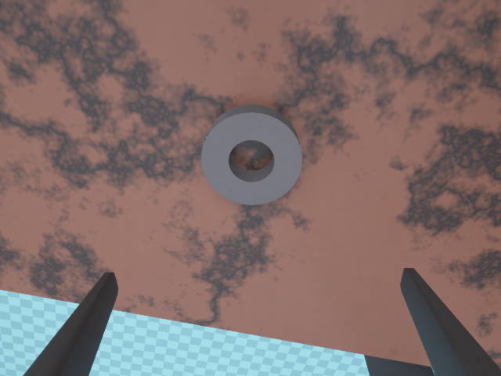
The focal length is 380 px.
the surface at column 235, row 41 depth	0.245 m
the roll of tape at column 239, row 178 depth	0.272 m
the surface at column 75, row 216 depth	0.313 m
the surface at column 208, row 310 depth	0.359 m
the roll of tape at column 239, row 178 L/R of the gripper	Left
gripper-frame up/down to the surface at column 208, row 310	0.197 m down
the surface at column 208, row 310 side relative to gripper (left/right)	Left
